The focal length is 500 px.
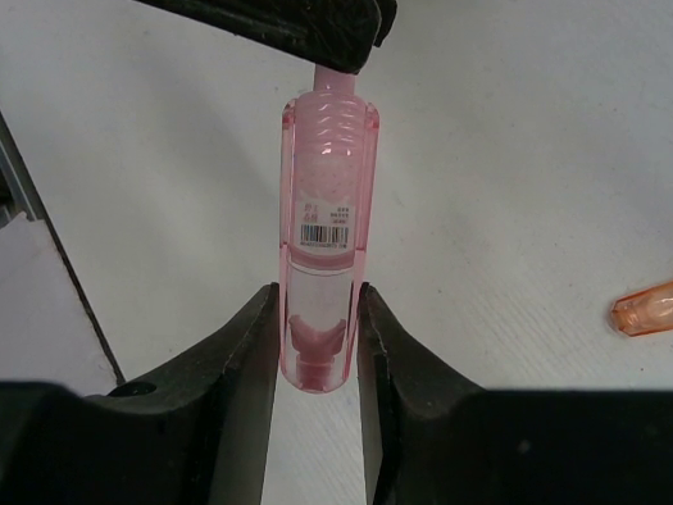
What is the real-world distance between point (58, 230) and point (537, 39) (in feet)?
1.154

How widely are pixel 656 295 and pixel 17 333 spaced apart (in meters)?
0.403

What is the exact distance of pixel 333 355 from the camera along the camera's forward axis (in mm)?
145

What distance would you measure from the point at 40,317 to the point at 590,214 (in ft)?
1.190

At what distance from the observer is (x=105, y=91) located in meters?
0.379

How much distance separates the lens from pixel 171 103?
0.363 metres

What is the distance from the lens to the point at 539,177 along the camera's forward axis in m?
0.292

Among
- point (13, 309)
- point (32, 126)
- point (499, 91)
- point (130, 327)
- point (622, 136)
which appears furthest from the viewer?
point (32, 126)

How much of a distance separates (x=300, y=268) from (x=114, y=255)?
25.3cm

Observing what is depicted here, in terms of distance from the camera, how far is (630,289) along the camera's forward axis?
0.269 meters

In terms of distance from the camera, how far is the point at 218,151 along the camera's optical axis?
34.5 centimetres

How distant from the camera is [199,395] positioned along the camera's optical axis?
0.229 feet

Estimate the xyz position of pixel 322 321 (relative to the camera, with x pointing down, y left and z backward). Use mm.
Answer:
(19, 4, -141)

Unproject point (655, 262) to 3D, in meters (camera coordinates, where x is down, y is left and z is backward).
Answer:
(0.005, -0.173, -0.269)

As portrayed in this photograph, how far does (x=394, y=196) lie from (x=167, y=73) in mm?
198

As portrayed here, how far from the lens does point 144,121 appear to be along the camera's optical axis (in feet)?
1.199

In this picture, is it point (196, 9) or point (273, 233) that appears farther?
point (273, 233)

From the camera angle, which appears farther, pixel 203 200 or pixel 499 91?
pixel 203 200

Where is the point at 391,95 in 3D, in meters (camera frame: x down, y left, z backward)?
(-0.102, -0.036, -0.325)

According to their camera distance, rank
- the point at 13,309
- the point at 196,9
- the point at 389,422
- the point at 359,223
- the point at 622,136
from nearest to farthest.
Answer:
the point at 389,422
the point at 196,9
the point at 359,223
the point at 622,136
the point at 13,309

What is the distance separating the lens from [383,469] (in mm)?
69

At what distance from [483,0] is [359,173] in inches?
10.05

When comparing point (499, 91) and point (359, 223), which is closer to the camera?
point (359, 223)
